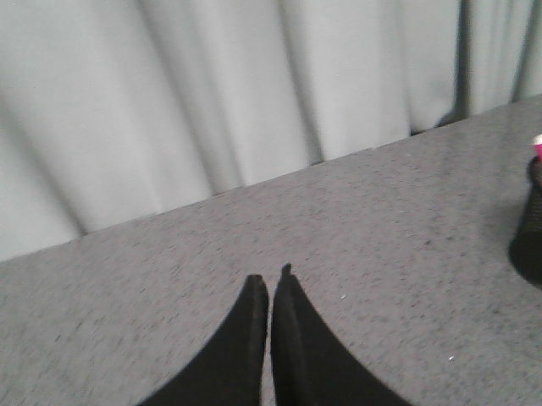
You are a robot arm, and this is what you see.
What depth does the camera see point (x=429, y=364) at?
31.5 cm
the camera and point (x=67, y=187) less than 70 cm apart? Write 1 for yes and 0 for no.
1
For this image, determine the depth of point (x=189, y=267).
41.8 cm
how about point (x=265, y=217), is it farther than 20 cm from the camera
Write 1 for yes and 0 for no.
1
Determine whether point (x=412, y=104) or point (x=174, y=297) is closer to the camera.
point (x=174, y=297)
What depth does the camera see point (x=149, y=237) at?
46.1 cm
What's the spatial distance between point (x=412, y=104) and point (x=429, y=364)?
38.3 cm
